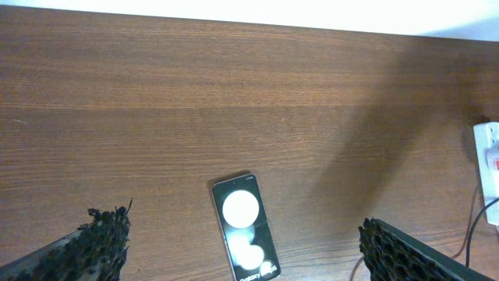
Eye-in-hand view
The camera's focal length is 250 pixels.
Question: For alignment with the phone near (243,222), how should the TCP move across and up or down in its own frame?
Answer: left 0.9 cm, down 21.0 cm

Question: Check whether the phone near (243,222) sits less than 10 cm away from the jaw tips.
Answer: no

